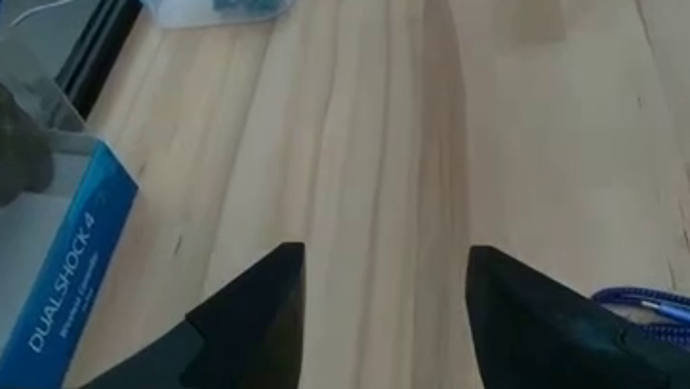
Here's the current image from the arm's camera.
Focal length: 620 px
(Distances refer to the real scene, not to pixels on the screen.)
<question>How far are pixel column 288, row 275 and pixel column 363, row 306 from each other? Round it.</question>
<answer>22 centimeters.</answer>
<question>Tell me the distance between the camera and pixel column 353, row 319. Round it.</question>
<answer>31 centimeters.</answer>
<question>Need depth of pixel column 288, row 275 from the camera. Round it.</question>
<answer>9 centimeters.</answer>
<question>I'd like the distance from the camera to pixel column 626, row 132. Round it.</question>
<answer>34 centimeters.</answer>
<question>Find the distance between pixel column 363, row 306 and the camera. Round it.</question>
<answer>31 centimeters.</answer>
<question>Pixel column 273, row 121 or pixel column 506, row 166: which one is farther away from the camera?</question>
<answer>Pixel column 273, row 121.</answer>
